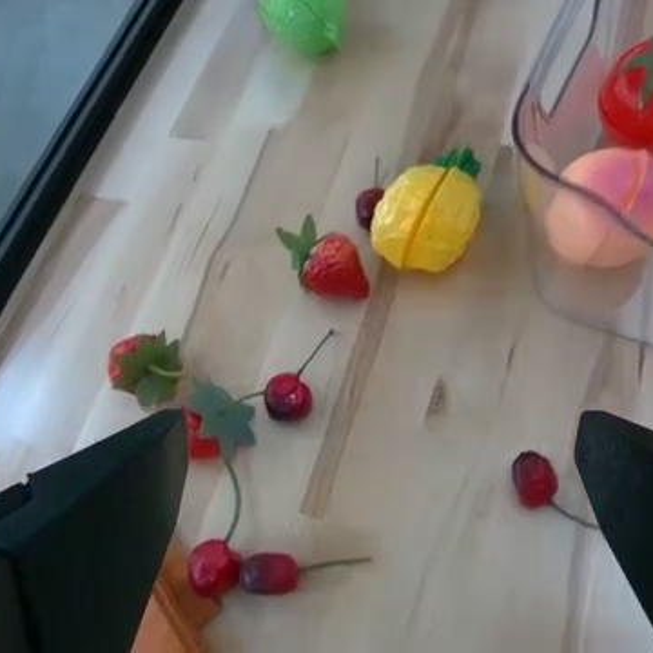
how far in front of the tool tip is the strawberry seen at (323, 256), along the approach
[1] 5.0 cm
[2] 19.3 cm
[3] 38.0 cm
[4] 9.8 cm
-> [2]
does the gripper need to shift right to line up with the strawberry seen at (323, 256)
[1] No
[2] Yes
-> [1]
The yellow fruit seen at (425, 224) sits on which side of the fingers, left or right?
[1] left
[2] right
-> [2]
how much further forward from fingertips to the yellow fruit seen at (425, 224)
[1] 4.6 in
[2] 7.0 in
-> [2]
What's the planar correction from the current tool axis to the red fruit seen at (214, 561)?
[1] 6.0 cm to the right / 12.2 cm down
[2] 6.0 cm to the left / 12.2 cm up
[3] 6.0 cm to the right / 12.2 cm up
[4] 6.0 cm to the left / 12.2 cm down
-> [4]
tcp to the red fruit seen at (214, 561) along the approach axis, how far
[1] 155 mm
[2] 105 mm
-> [2]
